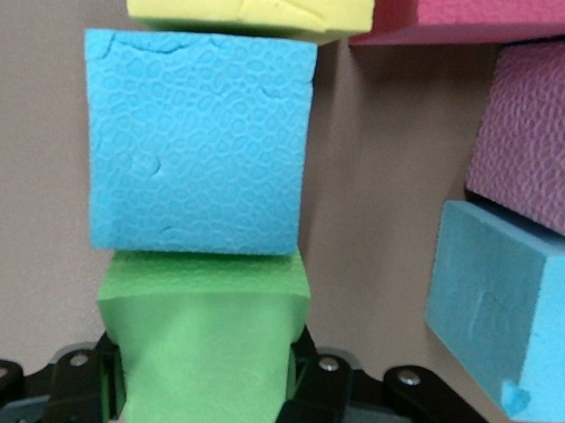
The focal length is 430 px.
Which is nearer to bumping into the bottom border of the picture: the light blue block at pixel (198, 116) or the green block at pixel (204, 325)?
The green block
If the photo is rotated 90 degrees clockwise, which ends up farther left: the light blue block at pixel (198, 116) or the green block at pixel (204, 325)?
The green block
